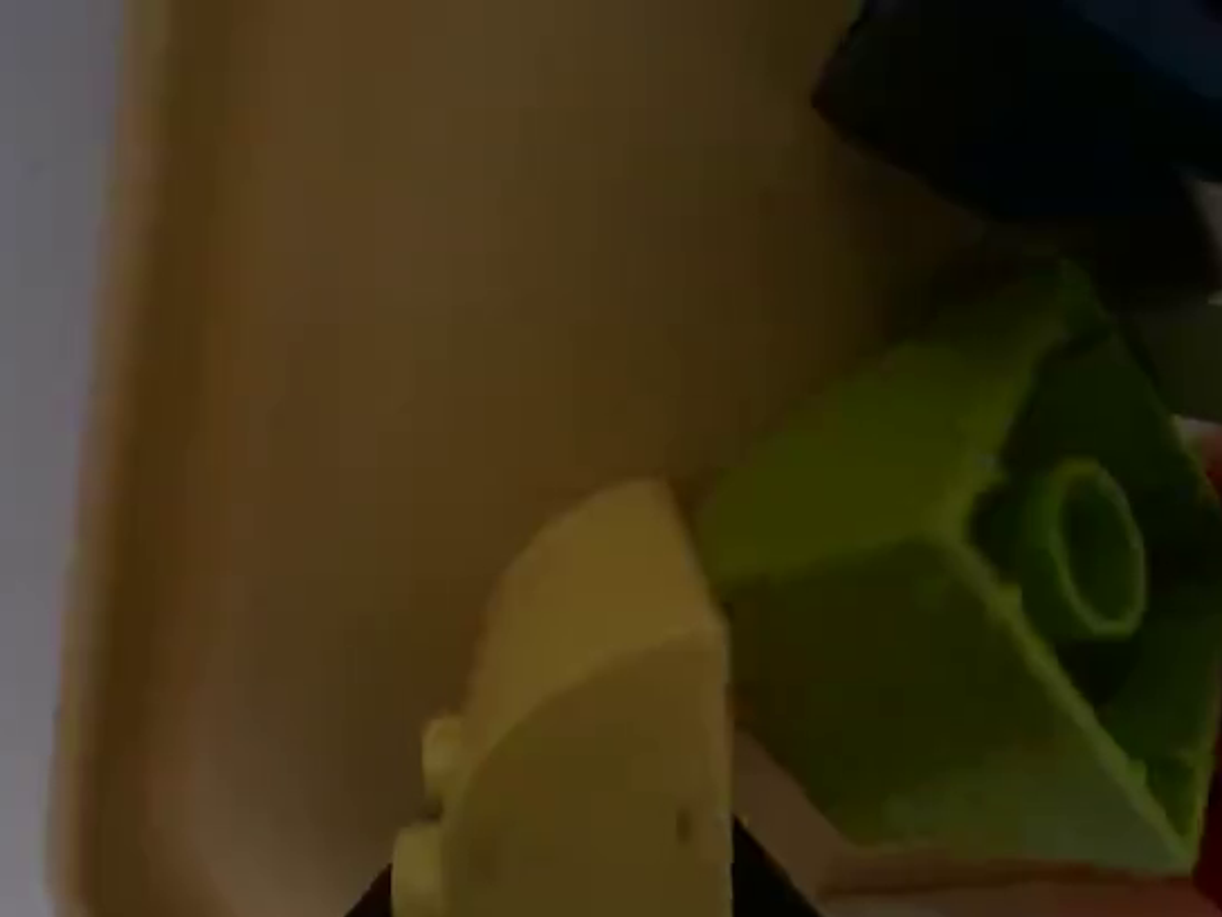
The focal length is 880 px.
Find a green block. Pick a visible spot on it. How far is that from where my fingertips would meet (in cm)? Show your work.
Where the fingertips would meet: at (578, 866), depth ~ 9.5 cm
Green block: at (971, 567), depth ~ 5.3 cm
Ahead = object depth - fingertip depth = 5.3 - 9.5 = -4.2 cm
Right of the fingertips ~ 2.4 cm
Down from the fingertips ~ -3.3 cm
Total distance = sqrt(ahead**2 + right**2 + down**2) = sqrt((-4.2)**2 + 2.4**2 + (-3.3)**2) = 5.9 cm
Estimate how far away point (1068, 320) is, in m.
0.062
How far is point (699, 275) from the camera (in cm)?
7.5
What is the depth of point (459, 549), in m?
0.083
